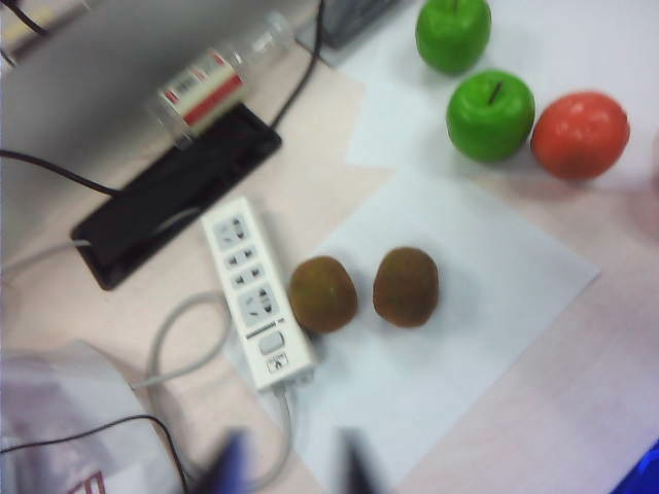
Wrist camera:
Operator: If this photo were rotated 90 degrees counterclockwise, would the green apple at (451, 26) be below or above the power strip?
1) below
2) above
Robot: 2
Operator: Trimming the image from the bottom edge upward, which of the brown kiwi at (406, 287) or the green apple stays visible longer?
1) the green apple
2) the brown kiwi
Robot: 1
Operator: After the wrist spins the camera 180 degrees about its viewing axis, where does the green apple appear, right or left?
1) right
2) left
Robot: 2
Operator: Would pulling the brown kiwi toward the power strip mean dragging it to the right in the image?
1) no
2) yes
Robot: 1
